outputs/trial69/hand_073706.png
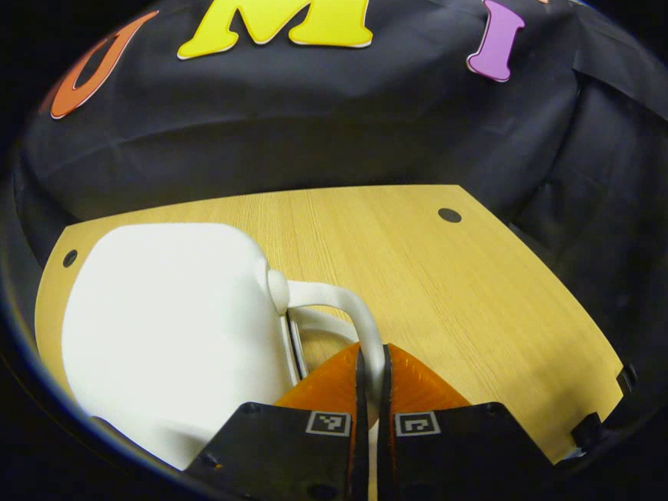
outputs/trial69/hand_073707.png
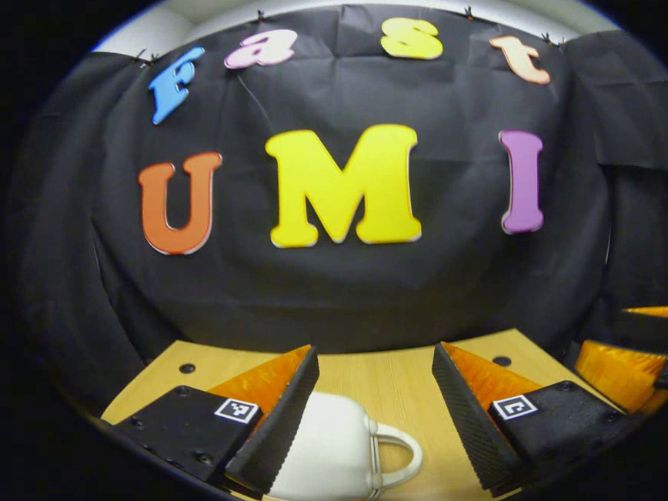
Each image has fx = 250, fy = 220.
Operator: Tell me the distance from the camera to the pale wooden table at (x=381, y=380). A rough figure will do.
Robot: 49 centimetres
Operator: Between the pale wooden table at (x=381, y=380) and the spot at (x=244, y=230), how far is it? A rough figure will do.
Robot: 51 centimetres
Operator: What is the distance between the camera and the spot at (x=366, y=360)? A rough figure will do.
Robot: 57 centimetres
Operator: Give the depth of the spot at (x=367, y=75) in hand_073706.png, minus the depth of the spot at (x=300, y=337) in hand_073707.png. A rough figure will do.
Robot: -26 centimetres
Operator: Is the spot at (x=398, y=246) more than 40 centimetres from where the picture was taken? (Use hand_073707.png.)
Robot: Yes
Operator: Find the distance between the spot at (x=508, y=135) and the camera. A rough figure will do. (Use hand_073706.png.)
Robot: 47 centimetres
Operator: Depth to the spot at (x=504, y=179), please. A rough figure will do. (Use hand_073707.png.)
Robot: 48 centimetres
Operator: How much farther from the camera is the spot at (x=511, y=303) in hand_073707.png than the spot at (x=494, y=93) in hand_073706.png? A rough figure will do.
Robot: 17 centimetres
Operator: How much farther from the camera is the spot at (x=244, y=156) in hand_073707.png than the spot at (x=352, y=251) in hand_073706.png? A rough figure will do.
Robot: 14 centimetres
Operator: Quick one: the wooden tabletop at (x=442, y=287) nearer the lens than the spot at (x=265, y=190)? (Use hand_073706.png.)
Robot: Yes
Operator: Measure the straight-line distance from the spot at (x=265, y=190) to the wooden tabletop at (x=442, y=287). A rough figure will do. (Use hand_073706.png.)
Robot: 40 centimetres
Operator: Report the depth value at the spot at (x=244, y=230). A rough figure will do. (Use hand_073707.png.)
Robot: 56 centimetres
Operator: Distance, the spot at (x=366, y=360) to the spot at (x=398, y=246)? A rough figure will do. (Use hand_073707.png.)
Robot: 34 centimetres
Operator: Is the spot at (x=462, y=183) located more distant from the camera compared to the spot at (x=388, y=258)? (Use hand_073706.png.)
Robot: Yes
